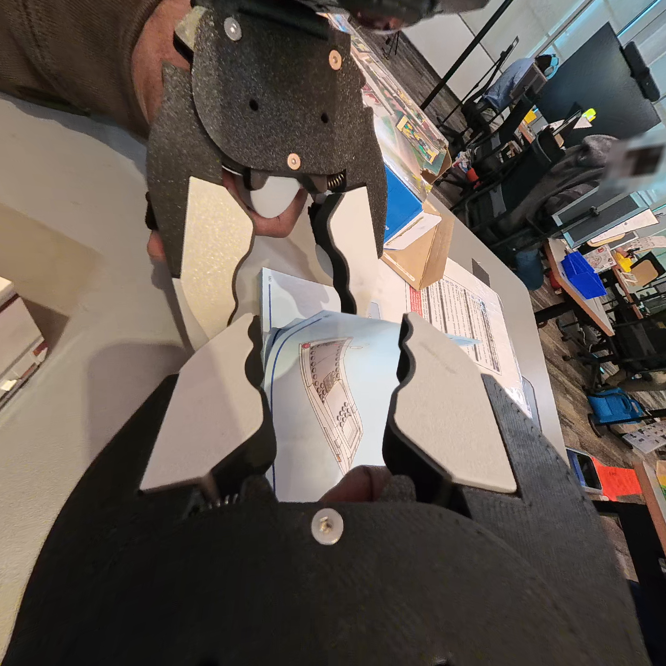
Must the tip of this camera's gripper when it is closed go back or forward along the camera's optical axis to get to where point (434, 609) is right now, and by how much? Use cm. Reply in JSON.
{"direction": "back", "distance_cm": 10.4}

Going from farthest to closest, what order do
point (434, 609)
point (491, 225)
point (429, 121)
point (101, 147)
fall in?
point (491, 225), point (429, 121), point (101, 147), point (434, 609)

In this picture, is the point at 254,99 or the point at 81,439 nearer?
the point at 254,99

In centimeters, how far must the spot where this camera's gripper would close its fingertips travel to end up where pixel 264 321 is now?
7.6

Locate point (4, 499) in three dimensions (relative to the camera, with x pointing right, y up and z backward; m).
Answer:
(-0.130, -0.066, -0.110)

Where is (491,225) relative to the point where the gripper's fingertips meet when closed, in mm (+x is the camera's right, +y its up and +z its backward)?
(1098, 736, -1792)

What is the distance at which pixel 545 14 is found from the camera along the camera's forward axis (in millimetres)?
4243

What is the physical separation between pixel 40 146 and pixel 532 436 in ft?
0.929

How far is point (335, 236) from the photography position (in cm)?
14.5

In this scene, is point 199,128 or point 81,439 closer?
point 199,128

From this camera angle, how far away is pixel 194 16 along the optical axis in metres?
0.093

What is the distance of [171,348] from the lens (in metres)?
0.166

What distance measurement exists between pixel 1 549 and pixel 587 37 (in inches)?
293.85

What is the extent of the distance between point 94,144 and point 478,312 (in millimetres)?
453

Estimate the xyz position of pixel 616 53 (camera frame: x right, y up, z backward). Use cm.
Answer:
(357.4, 352.2, -352.6)

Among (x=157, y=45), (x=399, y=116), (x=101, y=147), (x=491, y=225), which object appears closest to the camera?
(x=157, y=45)

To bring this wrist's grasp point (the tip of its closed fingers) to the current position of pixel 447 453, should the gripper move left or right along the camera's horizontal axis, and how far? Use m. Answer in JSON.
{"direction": "right", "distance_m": 0.028}

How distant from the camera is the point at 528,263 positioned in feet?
6.654

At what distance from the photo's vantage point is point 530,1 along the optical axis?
4.212 m

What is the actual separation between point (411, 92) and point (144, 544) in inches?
188.31

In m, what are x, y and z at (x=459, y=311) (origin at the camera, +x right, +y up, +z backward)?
(0.175, 0.030, -0.387)

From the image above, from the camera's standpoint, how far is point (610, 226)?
4.578 ft

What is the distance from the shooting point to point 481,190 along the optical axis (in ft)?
7.133

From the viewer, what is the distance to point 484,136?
336.4 cm

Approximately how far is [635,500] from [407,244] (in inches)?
160.66

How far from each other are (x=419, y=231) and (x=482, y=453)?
289 mm

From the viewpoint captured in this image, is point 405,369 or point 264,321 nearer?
point 405,369
